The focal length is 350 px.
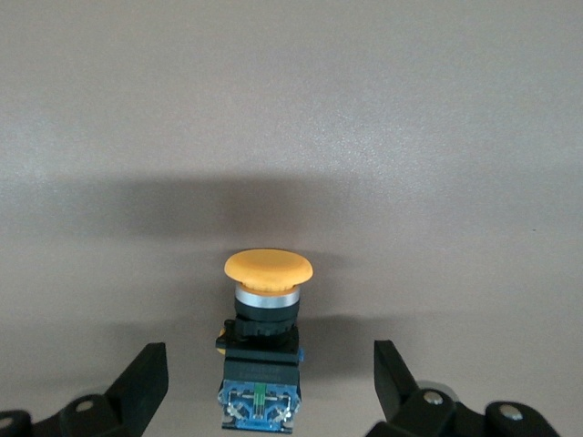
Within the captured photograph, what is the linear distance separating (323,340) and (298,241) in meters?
0.054

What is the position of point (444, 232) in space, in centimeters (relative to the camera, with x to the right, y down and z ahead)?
(7.6, 0.6, 17.7)

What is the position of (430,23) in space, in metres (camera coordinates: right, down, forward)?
(0.064, -0.093, 0.165)

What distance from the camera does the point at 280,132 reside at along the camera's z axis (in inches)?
6.67

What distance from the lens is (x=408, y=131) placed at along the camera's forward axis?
0.171 metres

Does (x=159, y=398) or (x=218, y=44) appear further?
(x=218, y=44)

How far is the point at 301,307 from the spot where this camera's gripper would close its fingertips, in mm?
28

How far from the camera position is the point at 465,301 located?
0.182 metres

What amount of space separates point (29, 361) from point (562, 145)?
29.2cm

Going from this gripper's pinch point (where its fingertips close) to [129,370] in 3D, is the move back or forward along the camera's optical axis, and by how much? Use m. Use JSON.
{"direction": "back", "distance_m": 0.039}

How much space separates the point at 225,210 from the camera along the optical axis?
0.571 ft

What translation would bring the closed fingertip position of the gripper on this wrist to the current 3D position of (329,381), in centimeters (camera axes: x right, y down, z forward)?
(3.0, 2.6, 2.3)

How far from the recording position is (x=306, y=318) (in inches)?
7.18

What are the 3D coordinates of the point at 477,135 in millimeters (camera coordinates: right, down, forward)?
(90, -42, 172)

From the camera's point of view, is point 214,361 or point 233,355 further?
point 214,361

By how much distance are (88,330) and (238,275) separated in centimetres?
8.9

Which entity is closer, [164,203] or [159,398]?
[159,398]

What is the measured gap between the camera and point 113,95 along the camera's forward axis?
0.544ft

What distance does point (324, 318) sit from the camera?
182 mm

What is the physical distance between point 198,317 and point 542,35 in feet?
0.713

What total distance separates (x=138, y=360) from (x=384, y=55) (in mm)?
170

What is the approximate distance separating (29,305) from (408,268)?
0.635ft

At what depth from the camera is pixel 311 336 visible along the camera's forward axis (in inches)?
7.23

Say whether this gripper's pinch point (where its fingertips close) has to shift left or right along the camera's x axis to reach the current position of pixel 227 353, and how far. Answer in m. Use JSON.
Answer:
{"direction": "left", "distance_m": 0.019}

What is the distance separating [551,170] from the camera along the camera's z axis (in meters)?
0.174
